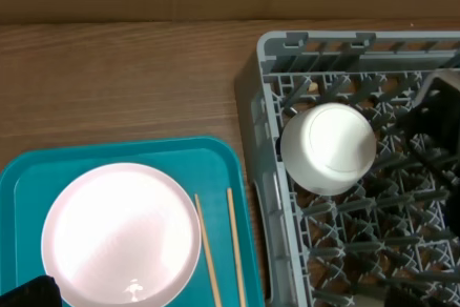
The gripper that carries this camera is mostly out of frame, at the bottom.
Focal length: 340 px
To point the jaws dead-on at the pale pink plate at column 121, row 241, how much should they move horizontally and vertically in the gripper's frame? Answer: It's 0.129 m to the left and 0.190 m down in the gripper's frame.
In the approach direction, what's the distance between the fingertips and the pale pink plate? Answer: Close to 0.275 m.
